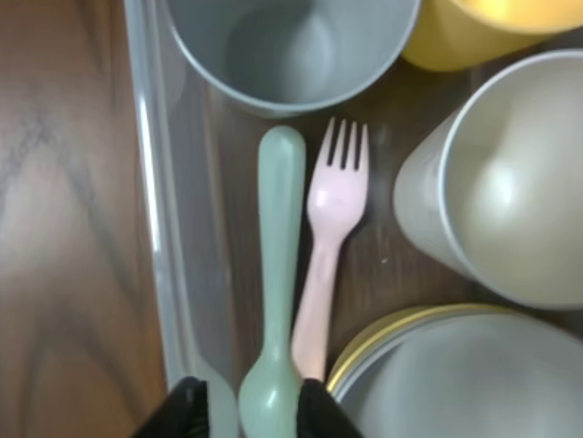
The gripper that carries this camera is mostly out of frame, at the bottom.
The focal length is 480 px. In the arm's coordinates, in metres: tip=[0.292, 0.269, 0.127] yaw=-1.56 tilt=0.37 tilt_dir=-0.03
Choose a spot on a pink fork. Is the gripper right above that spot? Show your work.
Pink fork: pixel (332, 216)
Going straight down, the gripper lands at: (243, 297)
Gap right in the image ≈ 0.040 m
Gap up in the image ≈ 0.040 m
Image right, in the arm's axes = (cos(yaw), sin(yaw)) = (cos(-1.56), sin(-1.56)) = (0.011, -1.000)
Image up, in the arm's axes = (-sin(yaw), cos(yaw)) = (1.000, 0.011)
Move = gap right · image right + gap up · image up = 0.040 · (0.011, -1.000) + 0.040 · (1.000, 0.011) = (0.040, -0.040) m
New position = tip + move = (0.292, 0.269) + (0.040, -0.040) = (0.332, 0.229) m
Distance to move = √(0.040² + (-0.040)²) = 0.057 m
Lined up (within 0.02 m)? 0.057 ≥ 0.02, so no
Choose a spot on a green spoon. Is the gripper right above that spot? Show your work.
Green spoon: pixel (279, 230)
Going straight down, the gripper lands at: (243, 297)
Gap right in the image ≈ 0.016 m
Gap up in the image ≈ 0.034 m
Image right, in the arm's axes = (cos(yaw), sin(yaw)) = (cos(-1.56), sin(-1.56)) = (0.011, -1.000)
Image up, in the arm's axes = (-sin(yaw), cos(yaw)) = (1.000, 0.011)
Move = gap right · image right + gap up · image up = 0.016 · (0.011, -1.000) + 0.034 · (1.000, 0.011) = (0.034, -0.016) m
New position = tip + move = (0.292, 0.269) + (0.034, -0.016) = (0.326, 0.253) m
Distance to move = √(0.034² + (-0.016)²) = 0.038 m
Lined up (within 0.02 m)? 0.038 ≥ 0.02, so no
